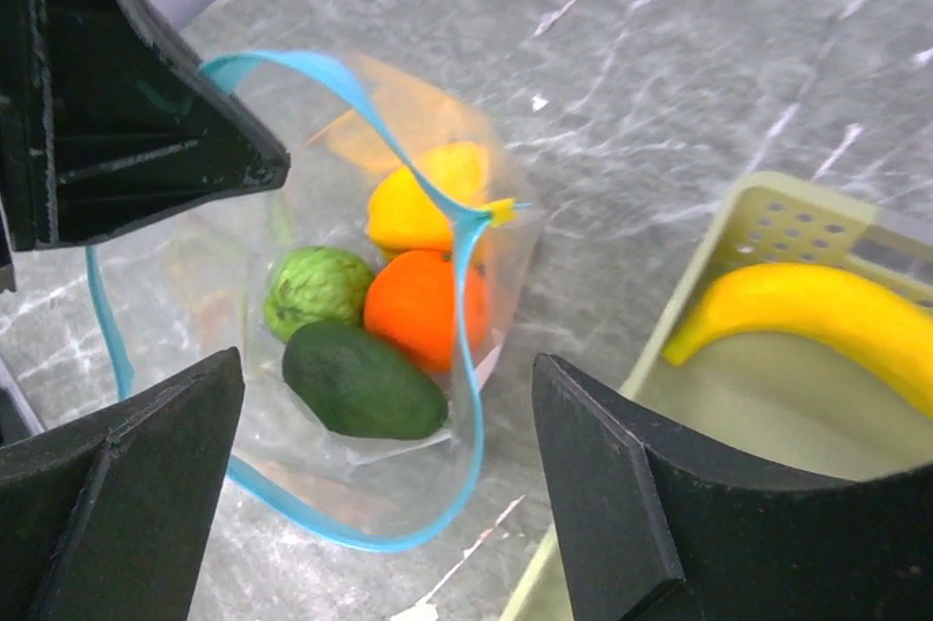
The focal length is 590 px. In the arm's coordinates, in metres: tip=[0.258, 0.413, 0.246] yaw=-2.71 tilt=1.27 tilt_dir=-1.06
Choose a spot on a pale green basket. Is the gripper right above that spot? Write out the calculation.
Pale green basket: at (744, 397)
Going straight down, the gripper lands at: (492, 464)
Gap right in the image ≈ 0.148 m
Gap up in the image ≈ 0.034 m
Image right, in the arm's axes = (cos(yaw), sin(yaw)) = (cos(-2.71), sin(-2.71)) = (-0.908, -0.418)
Image up, in the arm's axes = (-sin(yaw), cos(yaw)) = (0.418, -0.908)
Move = gap right × image right + gap up × image up = 0.148 × (-0.908, -0.418) + 0.034 × (0.418, -0.908) = (-0.120, -0.093) m
New position = tip + move = (0.258, 0.413) + (-0.120, -0.093) = (0.138, 0.320) m
Distance to move = √((-0.120)² + (-0.093)²) = 0.152 m
Lined up (within 0.02 m)? 0.152 ≥ 0.02, so no
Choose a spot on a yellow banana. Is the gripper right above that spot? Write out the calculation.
Yellow banana: at (815, 302)
Going straight down, the gripper lands at: (492, 464)
Gap right in the image ≈ 0.170 m
Gap up in the image ≈ 0.067 m
Image right, in the arm's axes = (cos(yaw), sin(yaw)) = (cos(-2.71), sin(-2.71)) = (-0.908, -0.418)
Image up, in the arm's axes = (-sin(yaw), cos(yaw)) = (0.418, -0.908)
Move = gap right × image right + gap up × image up = 0.170 × (-0.908, -0.418) + 0.067 × (0.418, -0.908) = (-0.126, -0.132) m
New position = tip + move = (0.258, 0.413) + (-0.126, -0.132) = (0.132, 0.281) m
Distance to move = √((-0.126)² + (-0.132)²) = 0.182 m
Lined up (within 0.02 m)? 0.182 ≥ 0.02, so no
